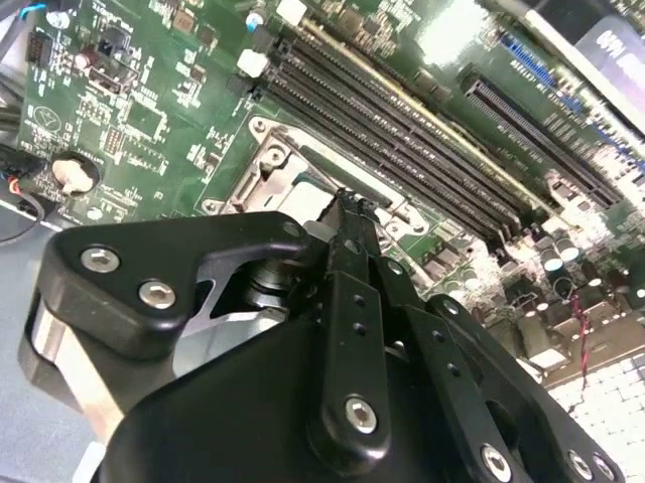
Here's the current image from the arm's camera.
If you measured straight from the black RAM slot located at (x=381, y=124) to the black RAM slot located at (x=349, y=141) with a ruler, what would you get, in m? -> 0.015
